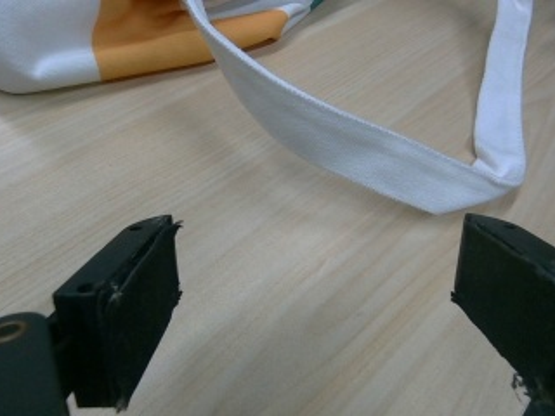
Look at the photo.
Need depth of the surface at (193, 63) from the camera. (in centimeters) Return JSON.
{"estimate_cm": 20.1}
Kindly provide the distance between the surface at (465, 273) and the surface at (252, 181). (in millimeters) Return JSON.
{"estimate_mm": 99}
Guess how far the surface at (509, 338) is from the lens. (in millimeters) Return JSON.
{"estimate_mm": 75}
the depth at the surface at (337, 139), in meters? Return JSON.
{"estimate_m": 0.143}
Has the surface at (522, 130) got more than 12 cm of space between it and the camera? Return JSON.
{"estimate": true}
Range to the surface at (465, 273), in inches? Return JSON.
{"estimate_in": 3.6}
